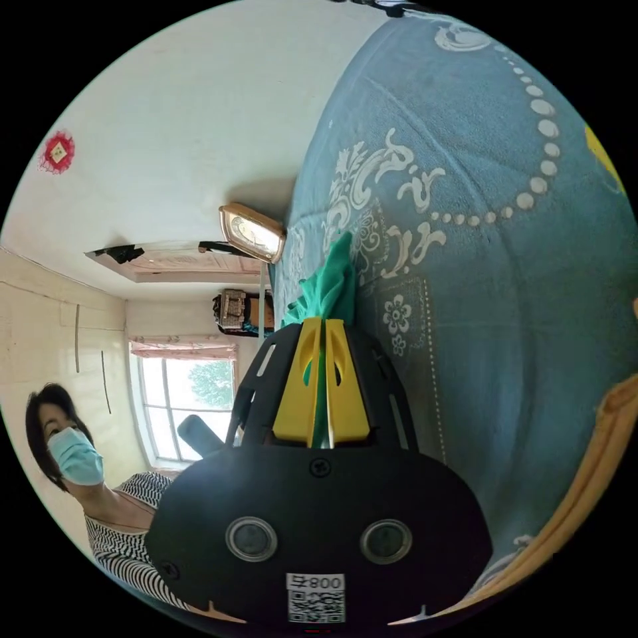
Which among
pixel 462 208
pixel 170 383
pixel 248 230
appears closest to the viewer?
pixel 462 208

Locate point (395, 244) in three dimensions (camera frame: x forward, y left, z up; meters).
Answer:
(0.168, -0.073, 0.079)

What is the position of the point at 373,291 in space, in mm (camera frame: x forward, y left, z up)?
(207, -58, 37)

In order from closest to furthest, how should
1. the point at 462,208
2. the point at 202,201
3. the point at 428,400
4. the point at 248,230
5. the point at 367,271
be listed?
the point at 462,208 → the point at 428,400 → the point at 367,271 → the point at 202,201 → the point at 248,230

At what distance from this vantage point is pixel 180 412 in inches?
112.64

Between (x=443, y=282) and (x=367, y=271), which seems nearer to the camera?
(x=443, y=282)

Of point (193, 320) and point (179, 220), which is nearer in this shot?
point (179, 220)

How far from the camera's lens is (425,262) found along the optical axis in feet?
0.440

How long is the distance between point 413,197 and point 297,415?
0.628 feet

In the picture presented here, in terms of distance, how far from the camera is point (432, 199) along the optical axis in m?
0.118

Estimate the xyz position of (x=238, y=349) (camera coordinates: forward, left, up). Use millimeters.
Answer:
(3069, 1480, -452)

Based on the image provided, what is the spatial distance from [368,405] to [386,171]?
236mm

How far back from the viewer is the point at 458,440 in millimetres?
94

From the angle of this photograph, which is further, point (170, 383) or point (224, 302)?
point (170, 383)

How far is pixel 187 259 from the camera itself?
149.9 cm

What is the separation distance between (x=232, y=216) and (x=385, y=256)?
893 millimetres

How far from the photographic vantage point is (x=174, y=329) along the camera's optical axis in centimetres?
269.8

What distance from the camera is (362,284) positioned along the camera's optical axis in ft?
0.750

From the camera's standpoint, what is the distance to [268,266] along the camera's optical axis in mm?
1204

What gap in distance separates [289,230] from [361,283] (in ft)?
2.120

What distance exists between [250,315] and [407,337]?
2.598 metres

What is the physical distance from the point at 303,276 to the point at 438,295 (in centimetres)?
43.8

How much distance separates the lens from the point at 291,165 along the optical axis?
0.554 meters
